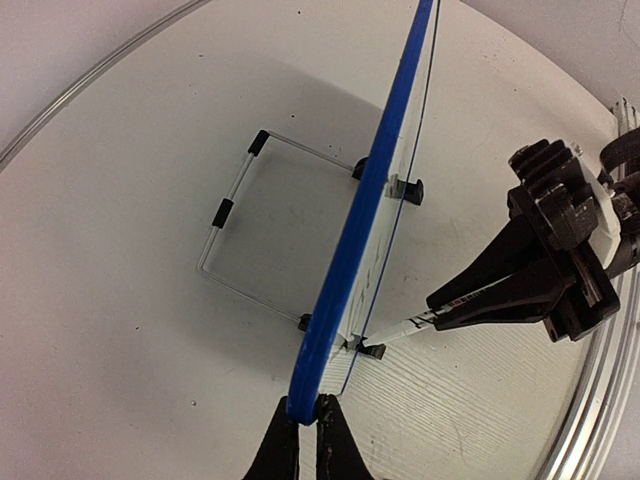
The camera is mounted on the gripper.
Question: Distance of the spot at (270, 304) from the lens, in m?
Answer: 0.285

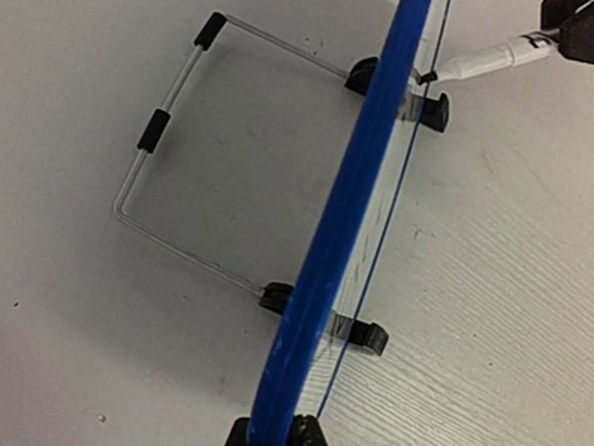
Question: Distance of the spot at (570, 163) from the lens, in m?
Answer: 0.356

